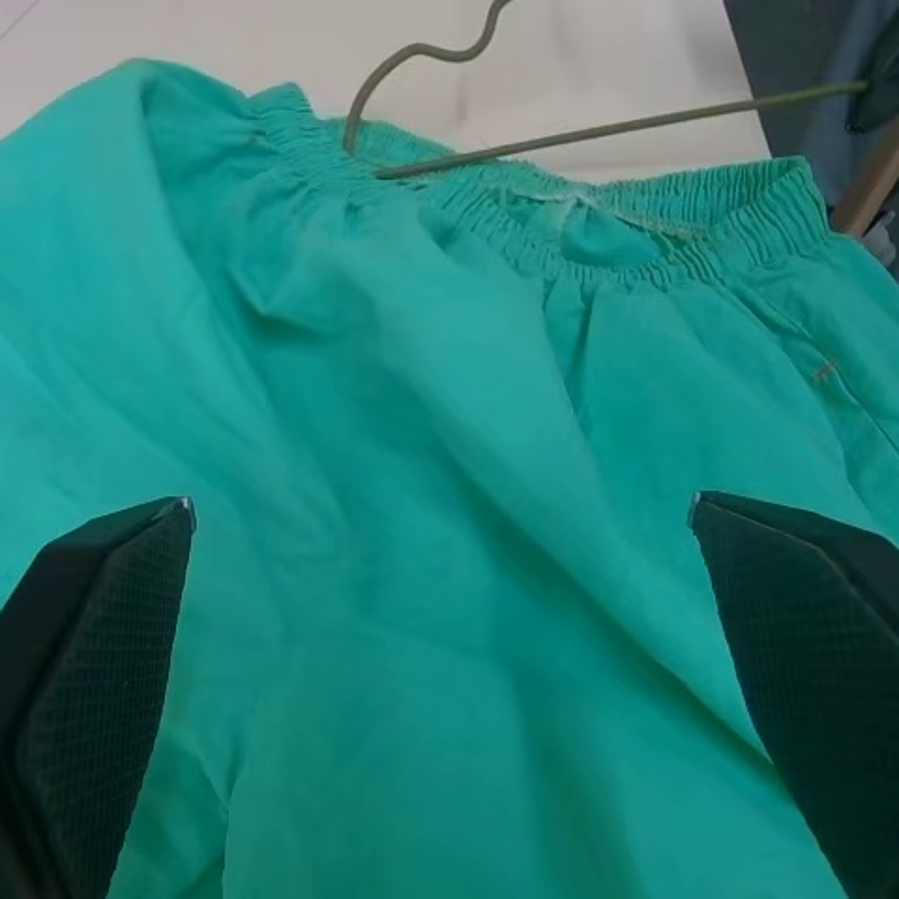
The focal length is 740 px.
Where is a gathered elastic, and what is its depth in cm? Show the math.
Location: (753, 214)
Edges: (286, 163), (823, 241)
Apparent size = √((823 − 286)² + (241 − 163)²) = 543 px
Real size ≈ 17.8 cm
Distance = focal length × real size / apparent size = 740 × 17.8 / 543 = 24.3 cm
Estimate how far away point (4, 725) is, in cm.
5.9
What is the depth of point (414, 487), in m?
0.181
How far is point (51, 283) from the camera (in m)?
0.222
